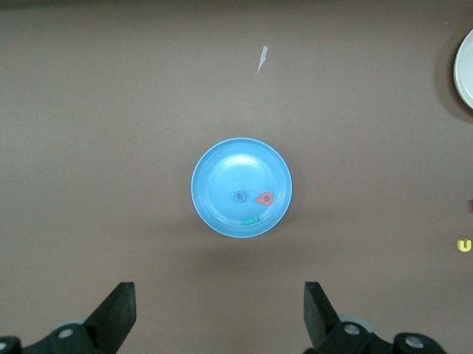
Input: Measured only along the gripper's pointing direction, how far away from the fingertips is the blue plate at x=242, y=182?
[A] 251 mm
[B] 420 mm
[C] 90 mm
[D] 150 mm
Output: B
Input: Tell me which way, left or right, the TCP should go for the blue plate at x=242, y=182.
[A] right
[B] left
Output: A
